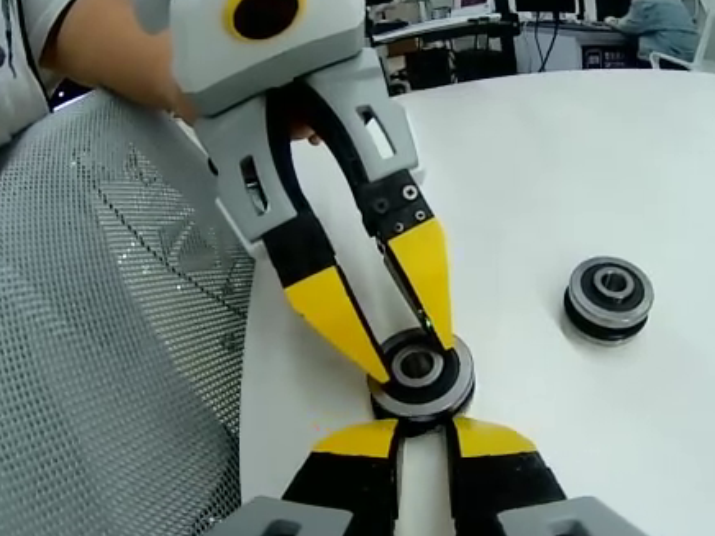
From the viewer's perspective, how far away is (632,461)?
0.264 ft

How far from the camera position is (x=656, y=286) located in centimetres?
12.9

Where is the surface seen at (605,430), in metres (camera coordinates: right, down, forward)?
(0.089, 0.063, 0.094)

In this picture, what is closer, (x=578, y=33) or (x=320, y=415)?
(x=320, y=415)

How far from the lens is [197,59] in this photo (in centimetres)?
8.5

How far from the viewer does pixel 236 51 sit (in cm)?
8.8

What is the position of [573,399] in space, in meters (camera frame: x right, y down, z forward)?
(0.082, 0.053, 0.110)

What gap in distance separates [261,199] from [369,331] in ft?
0.21

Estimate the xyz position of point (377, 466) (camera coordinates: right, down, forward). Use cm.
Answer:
(0.3, 4.7, 7.3)

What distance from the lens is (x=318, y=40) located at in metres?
0.09

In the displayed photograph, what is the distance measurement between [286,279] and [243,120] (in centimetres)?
6.2

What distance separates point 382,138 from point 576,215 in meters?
0.15

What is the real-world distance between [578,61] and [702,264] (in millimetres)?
2017

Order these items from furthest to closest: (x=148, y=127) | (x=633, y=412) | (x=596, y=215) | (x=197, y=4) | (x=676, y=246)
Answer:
1. (x=148, y=127)
2. (x=596, y=215)
3. (x=676, y=246)
4. (x=633, y=412)
5. (x=197, y=4)

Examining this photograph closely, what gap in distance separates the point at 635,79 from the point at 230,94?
67.8cm

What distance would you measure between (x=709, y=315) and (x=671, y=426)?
0.07 m

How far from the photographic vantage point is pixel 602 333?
11.6 cm

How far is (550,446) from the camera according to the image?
100mm

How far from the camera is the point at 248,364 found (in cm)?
17.7

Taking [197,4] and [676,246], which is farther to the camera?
[676,246]

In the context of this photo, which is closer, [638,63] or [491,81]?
[491,81]

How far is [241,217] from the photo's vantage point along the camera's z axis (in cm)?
12.4

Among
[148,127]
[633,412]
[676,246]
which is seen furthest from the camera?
[148,127]
